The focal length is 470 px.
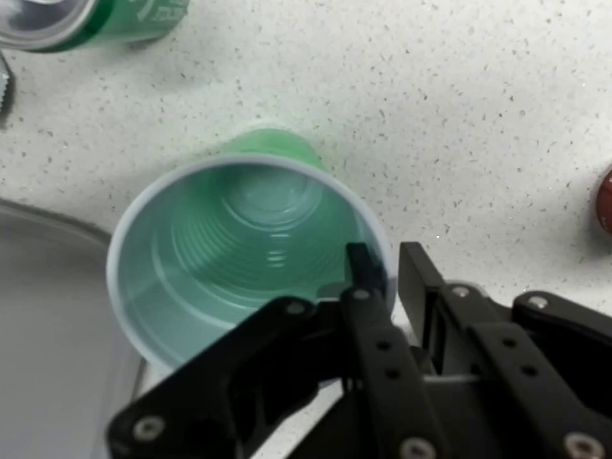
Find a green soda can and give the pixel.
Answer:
(141,19)

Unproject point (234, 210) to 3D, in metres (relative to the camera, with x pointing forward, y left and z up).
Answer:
(0.259, 0.040, 0.011)

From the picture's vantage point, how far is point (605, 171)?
260 mm

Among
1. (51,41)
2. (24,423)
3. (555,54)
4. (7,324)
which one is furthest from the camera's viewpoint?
(24,423)

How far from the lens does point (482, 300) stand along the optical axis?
123mm

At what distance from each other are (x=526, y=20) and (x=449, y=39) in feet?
0.124

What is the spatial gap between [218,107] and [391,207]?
0.111 m

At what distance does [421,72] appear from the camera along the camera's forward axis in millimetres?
237

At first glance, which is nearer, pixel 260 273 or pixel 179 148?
pixel 260 273

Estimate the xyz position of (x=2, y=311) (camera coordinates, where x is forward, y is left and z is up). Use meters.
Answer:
(0.289, 0.189, -0.051)

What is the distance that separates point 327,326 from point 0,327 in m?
0.267

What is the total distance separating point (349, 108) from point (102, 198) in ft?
0.479

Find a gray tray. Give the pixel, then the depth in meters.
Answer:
(4, 319), 0.291 meters

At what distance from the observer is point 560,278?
0.941ft

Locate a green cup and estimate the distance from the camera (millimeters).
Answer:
(247,257), 237 millimeters

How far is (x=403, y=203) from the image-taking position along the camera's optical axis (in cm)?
26.6

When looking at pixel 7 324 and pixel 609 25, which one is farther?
pixel 7 324

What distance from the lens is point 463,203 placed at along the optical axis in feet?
0.873

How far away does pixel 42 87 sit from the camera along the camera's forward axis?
0.237 metres

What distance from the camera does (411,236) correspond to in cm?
27.4
